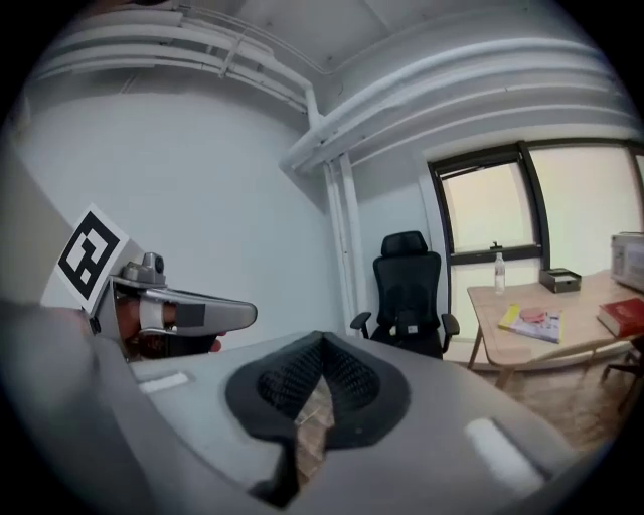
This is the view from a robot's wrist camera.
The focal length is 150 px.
Looking at this photo, what's the depth of the chair at pixel (407, 293)?
About 1066 millimeters.
Looking at this photo, what's the depth of the surface at (437, 230)?
About 977 millimeters.
Looking at this photo, what's the depth of the surface at (232, 314)?
About 124 millimeters.
Looking at this photo, what's the depth of the surface at (342, 179)?
About 1313 millimeters.
